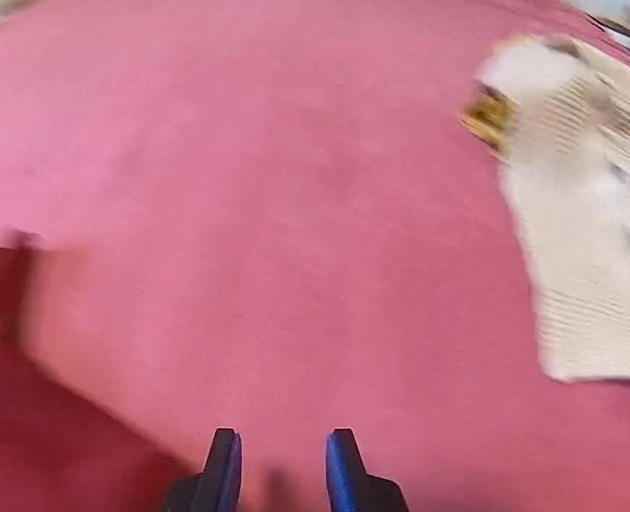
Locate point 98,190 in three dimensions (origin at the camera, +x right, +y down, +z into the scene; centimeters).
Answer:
(-16.1, -5.4, 30.6)

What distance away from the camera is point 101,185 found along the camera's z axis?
309 mm

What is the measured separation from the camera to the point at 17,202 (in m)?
0.302

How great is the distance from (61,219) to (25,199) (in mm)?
57

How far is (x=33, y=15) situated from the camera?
89.9cm

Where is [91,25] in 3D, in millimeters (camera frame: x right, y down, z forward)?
(-401, -449, 681)

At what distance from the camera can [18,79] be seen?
509mm

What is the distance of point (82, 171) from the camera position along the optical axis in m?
0.324

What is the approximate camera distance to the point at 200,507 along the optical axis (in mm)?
76

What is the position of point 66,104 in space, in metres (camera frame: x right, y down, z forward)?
(-0.269, -0.178, 0.421)

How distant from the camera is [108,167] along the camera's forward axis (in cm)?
32.6

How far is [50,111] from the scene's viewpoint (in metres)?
0.413

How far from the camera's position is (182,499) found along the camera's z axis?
3.16 inches
